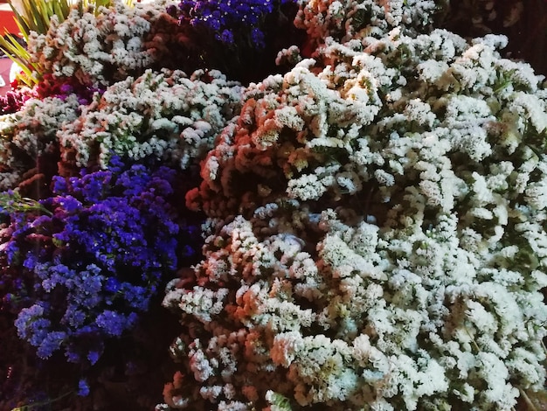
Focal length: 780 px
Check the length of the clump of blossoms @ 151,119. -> Approx. 0.30m.
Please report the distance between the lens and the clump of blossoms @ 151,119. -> Approx. 1.24m.
